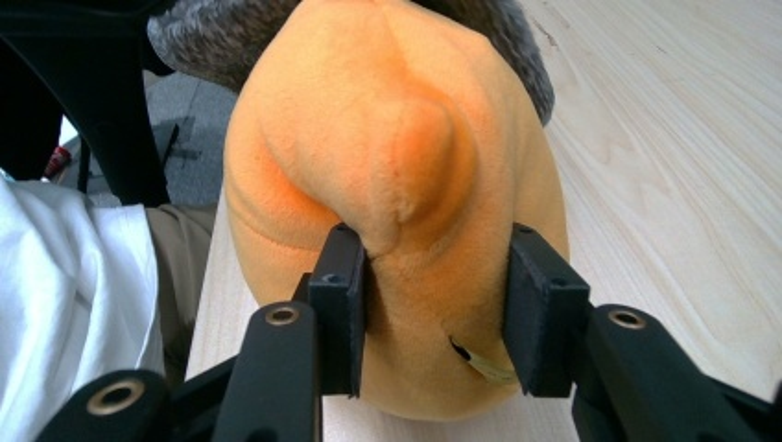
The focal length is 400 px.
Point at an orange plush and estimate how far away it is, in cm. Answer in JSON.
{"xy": [388, 139], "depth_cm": 7.6}
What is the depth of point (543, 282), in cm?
7.2
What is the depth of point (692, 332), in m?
0.175
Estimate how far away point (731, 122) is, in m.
0.265
